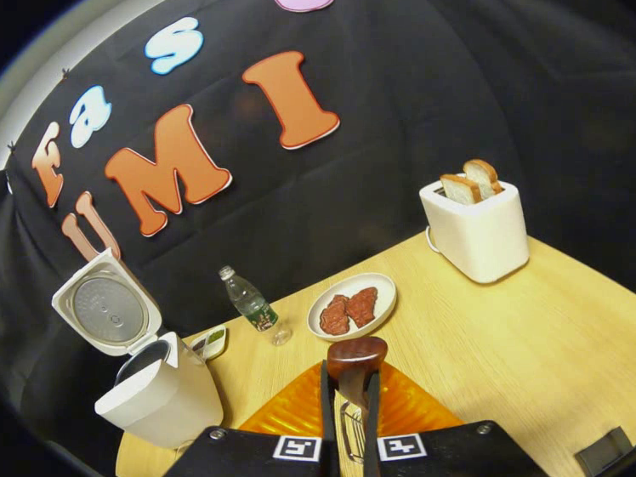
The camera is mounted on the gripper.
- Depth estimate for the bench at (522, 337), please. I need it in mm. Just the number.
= 263
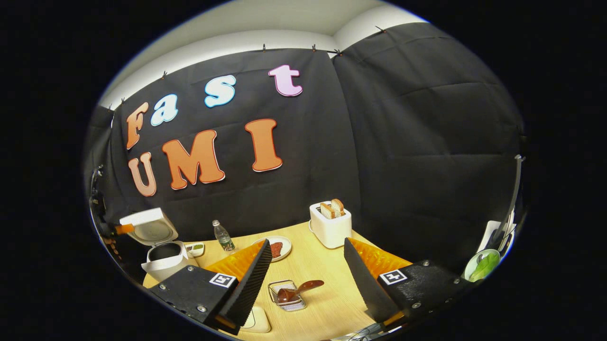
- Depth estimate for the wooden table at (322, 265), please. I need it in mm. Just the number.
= 452
